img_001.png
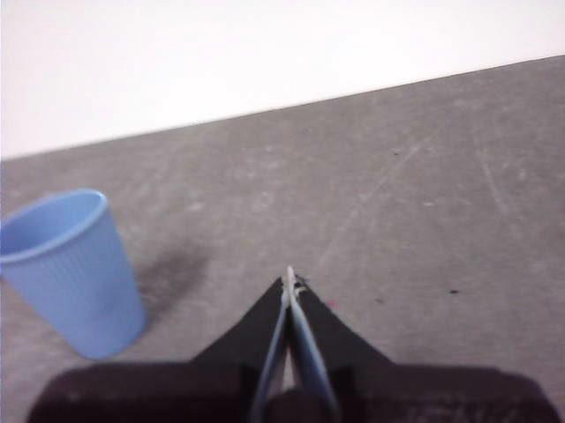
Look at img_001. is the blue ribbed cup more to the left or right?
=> left
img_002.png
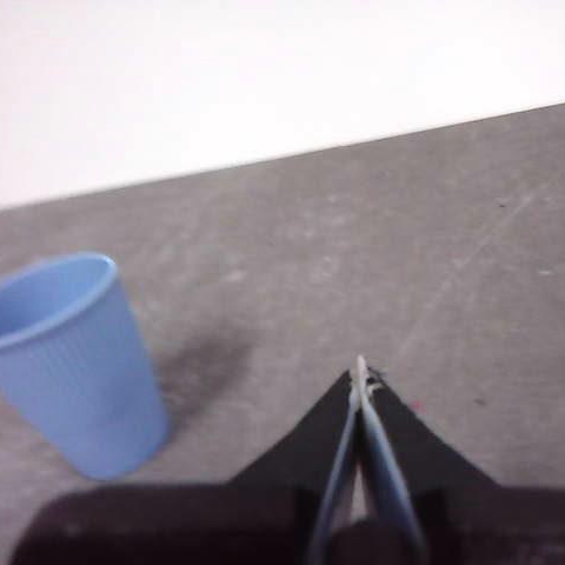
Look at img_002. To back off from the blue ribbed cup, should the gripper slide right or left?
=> right
